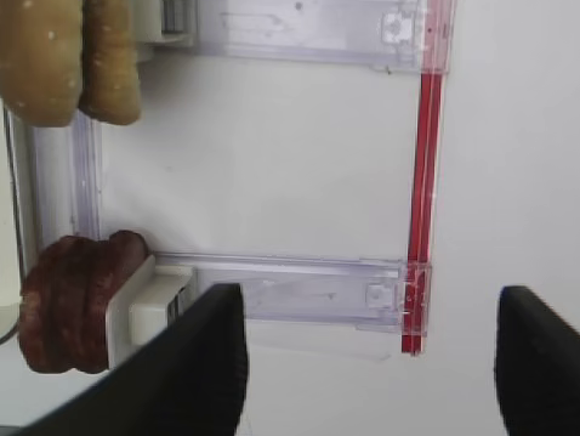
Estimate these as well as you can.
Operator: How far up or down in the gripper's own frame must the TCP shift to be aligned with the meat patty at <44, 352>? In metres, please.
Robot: 0.085 down
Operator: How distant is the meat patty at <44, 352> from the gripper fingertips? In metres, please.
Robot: 0.187
